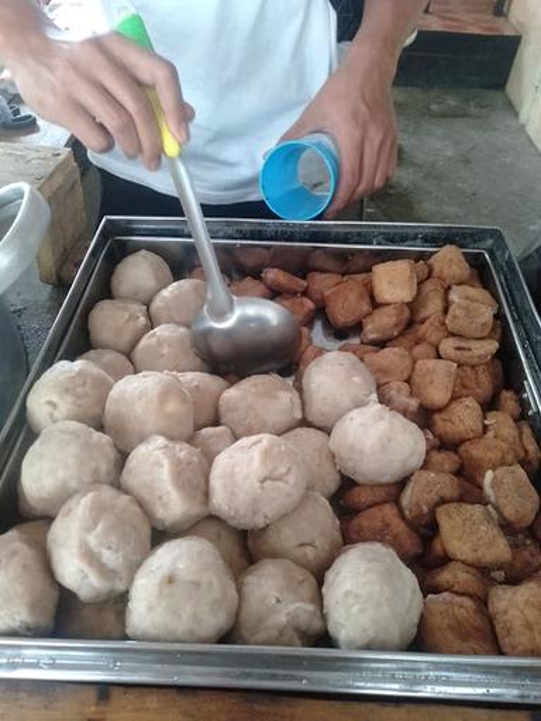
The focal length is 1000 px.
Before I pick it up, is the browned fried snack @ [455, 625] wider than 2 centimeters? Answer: yep
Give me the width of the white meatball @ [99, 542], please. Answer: 5.6 centimeters
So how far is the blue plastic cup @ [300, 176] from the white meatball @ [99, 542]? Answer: 34.5 centimeters
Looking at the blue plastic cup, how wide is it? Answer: 7.0 centimeters
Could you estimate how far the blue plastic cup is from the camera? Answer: 77.3 centimeters
